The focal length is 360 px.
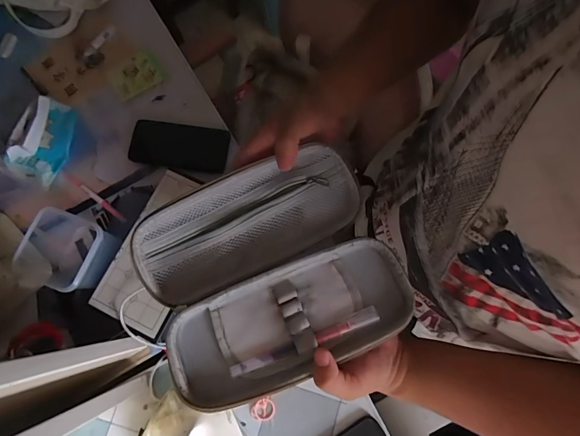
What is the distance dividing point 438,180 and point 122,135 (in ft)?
1.814

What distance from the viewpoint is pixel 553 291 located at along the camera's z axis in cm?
22.0

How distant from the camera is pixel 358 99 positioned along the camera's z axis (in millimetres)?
409

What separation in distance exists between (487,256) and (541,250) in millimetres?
55

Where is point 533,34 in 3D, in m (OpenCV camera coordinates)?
(0.138, -0.103, 0.203)

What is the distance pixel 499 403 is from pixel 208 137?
0.544 metres

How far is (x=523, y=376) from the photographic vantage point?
313 mm

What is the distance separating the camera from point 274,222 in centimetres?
36.9

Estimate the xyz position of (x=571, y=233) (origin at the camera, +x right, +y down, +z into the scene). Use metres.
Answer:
(0.158, 0.009, 0.199)

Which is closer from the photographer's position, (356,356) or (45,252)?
(356,356)

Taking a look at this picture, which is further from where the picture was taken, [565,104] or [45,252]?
[45,252]

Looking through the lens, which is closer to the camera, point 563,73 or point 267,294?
point 563,73

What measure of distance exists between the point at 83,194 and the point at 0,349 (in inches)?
10.02

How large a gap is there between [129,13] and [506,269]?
0.791m

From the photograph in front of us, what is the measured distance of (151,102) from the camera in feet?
2.140

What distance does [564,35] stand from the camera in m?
0.188

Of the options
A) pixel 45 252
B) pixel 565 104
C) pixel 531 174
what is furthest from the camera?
pixel 45 252

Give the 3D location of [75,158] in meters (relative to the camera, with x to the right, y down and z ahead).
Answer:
(-0.373, -0.103, 0.624)

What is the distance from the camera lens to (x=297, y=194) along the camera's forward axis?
0.371 meters

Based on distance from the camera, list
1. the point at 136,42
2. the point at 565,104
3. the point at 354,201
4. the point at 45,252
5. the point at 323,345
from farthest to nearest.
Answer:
1. the point at 136,42
2. the point at 45,252
3. the point at 354,201
4. the point at 323,345
5. the point at 565,104

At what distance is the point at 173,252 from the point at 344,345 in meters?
0.189

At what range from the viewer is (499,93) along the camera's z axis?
22.6cm

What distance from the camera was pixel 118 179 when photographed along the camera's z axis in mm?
619
